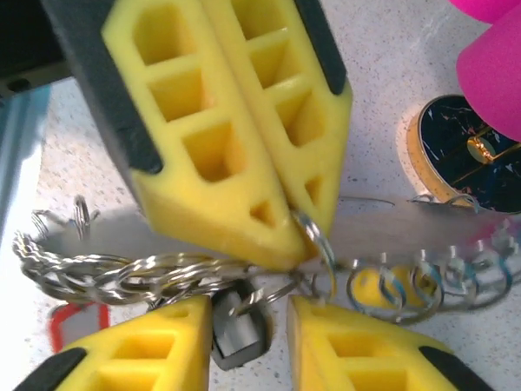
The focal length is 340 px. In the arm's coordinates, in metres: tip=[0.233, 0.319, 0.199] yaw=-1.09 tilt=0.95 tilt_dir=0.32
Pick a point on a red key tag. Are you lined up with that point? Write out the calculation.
Red key tag: pixel (74, 321)
Spot straight below the gripper: (249, 312)
Offset right in the image ≈ -0.088 m
Offset up in the image ≈ 0.012 m (as if seen from straight overhead; perspective puts the point's pixel below the landing spot)
Image right, in the arm's axes = (cos(yaw), sin(yaw)) = (cos(-1.09), sin(-1.09)) = (0.462, -0.887)
Image up, in the arm's axes = (-sin(yaw), cos(yaw)) = (0.887, 0.462)
Move = offset right × image right + offset up × image up = -0.088 × (0.462, -0.887) + 0.012 × (0.887, 0.462) = (-0.030, 0.084) m
Goal = tip + move = (0.233, 0.319) + (-0.030, 0.084) = (0.203, 0.403) m
Distance to move = √((-0.030)² + 0.084²) = 0.089 m
Lined up (within 0.02 m)? 0.089 ≥ 0.02, so no
